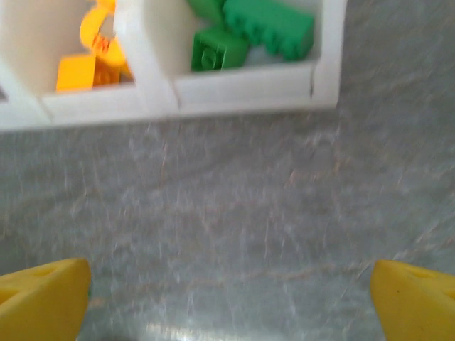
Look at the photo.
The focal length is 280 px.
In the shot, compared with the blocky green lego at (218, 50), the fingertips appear lower.
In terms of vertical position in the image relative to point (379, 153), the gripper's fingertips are further down.
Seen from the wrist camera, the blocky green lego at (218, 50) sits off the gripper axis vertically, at 6.2 centimeters up.
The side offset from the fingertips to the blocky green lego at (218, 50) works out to 0.9 centimeters left.
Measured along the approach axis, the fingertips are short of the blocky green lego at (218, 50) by 14.7 centimeters.
